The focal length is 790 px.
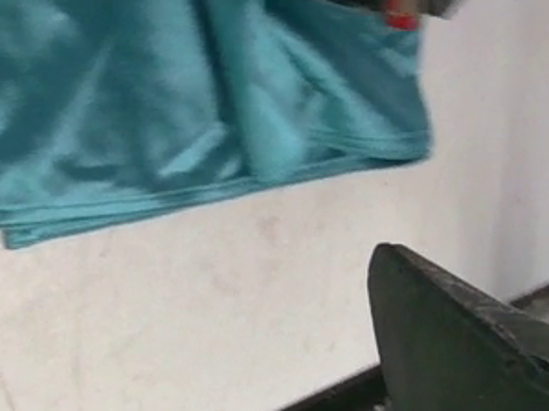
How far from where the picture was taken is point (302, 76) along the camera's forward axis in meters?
0.368

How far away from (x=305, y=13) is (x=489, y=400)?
0.282 meters

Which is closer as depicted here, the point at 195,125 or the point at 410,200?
the point at 195,125

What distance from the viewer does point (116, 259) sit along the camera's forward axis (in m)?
0.319

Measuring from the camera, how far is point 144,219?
324 mm

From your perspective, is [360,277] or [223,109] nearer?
[223,109]

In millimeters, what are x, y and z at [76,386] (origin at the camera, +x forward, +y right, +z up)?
(319, -82, -74)

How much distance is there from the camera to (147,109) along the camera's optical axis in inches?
12.14

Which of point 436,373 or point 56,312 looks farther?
point 56,312

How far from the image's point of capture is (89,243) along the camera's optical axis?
30.7 centimetres

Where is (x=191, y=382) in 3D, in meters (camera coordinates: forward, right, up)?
(0.372, -0.040, -0.083)

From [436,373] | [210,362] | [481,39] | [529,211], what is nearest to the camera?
[436,373]

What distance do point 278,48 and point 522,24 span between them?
24.3 cm

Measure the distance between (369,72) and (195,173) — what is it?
11.5 cm

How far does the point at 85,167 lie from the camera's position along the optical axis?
0.291 metres

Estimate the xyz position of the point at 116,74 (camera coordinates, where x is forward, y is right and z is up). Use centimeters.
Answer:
(29.2, -6.0, 5.0)

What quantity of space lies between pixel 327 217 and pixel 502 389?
1.063ft

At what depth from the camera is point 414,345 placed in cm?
12.8

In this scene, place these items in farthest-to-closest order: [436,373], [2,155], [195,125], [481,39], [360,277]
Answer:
[481,39]
[360,277]
[195,125]
[2,155]
[436,373]

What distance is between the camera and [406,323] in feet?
0.428

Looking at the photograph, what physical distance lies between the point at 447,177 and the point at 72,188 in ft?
0.914

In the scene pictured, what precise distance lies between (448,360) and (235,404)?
30.3 cm

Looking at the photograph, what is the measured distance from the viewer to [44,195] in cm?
28.1
